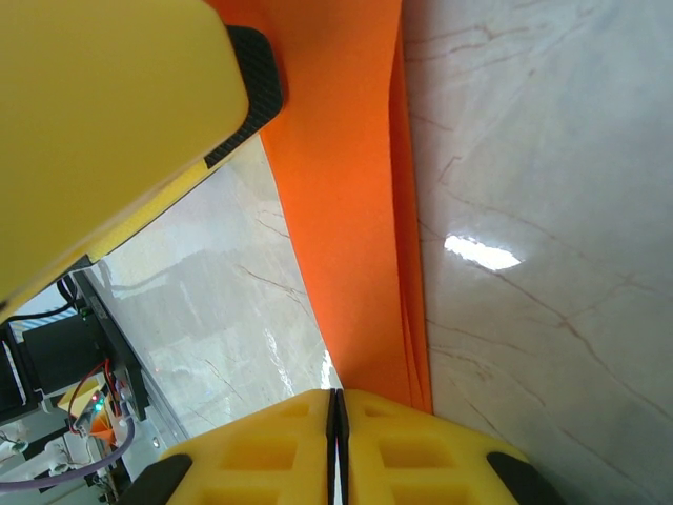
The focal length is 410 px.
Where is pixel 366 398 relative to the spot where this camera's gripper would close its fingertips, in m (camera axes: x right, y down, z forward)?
(0.005, -0.006, -0.010)

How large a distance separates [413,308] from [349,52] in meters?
0.04

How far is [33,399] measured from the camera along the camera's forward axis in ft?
1.16

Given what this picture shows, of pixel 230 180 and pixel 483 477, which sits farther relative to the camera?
pixel 230 180

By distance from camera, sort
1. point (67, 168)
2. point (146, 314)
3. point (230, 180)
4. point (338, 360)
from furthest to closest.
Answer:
point (146, 314)
point (230, 180)
point (338, 360)
point (67, 168)

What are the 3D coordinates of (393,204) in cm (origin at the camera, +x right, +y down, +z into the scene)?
(1.0, -0.8, 6.7)

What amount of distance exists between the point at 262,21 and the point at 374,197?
39mm

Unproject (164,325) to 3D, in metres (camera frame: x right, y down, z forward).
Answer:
(-0.091, 0.039, 0.224)

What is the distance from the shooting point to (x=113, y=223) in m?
0.04

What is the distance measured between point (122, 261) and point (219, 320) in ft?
0.47

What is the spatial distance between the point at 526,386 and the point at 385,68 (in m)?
0.05

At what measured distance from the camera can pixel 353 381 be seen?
0.288ft

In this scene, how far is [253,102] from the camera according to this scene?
0.253ft

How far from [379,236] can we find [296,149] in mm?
25

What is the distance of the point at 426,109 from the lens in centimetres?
5.9

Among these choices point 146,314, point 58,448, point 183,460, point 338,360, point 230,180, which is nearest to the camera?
point 183,460

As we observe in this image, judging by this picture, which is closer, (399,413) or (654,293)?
(654,293)

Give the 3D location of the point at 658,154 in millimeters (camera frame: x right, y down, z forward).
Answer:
(32, -10, 40)

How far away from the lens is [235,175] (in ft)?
0.36

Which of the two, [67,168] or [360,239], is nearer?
[67,168]

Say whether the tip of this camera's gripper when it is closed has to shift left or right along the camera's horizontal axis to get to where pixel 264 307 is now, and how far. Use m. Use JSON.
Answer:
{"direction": "left", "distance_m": 0.021}

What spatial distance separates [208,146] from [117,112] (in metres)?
0.01

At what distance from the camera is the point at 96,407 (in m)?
0.42

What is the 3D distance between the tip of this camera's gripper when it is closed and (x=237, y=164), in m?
0.07

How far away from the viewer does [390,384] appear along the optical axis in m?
0.08

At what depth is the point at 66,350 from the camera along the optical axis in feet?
1.21

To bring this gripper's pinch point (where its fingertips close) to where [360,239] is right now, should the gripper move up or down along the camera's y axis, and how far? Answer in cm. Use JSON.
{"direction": "up", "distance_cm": 3.8}
